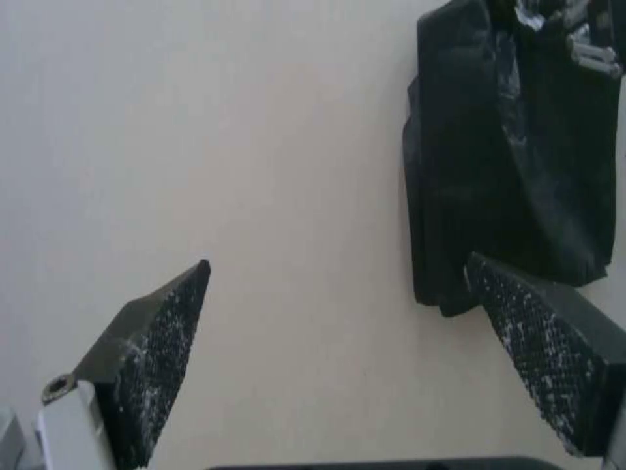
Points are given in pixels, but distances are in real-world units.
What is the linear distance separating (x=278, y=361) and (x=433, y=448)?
0.302 metres

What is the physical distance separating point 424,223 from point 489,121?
0.425ft

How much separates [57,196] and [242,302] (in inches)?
12.45

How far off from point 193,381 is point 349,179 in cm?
36.8

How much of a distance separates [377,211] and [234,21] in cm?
29.6

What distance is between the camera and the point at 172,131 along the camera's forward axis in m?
0.480

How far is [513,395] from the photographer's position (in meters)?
0.552

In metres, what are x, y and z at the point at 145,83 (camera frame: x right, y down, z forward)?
(-0.249, -0.173, 0.469)

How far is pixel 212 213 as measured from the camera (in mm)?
501

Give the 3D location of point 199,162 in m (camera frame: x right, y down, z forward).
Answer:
(-0.173, -0.088, 0.487)

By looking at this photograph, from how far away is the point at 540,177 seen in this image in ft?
1.334

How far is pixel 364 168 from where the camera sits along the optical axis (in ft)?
1.592

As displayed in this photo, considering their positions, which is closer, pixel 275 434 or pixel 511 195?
pixel 511 195

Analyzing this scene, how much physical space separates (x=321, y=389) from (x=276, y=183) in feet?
0.900

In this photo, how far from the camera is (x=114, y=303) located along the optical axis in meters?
0.521

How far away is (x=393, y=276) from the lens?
51.4 cm

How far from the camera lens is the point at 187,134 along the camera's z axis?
481 millimetres

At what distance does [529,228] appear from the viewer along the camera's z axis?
40.9 centimetres

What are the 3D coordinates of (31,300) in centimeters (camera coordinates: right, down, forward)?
(-45.0, 7.4, 50.4)
